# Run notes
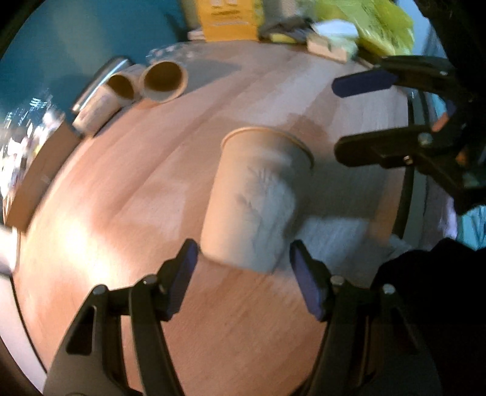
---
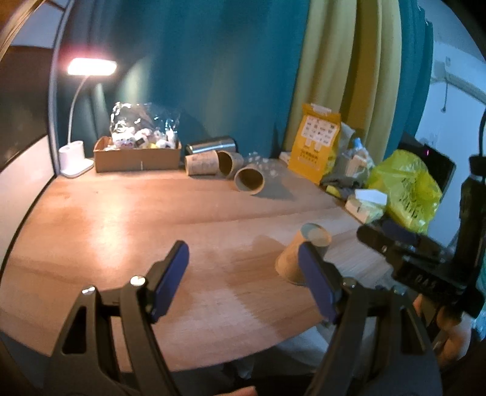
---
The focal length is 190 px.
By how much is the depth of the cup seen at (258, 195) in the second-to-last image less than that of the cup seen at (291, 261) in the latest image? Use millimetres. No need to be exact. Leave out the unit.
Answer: 173
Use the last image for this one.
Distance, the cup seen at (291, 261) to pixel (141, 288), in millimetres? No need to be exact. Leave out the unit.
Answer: 248
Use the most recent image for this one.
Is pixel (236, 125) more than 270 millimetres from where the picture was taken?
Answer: yes
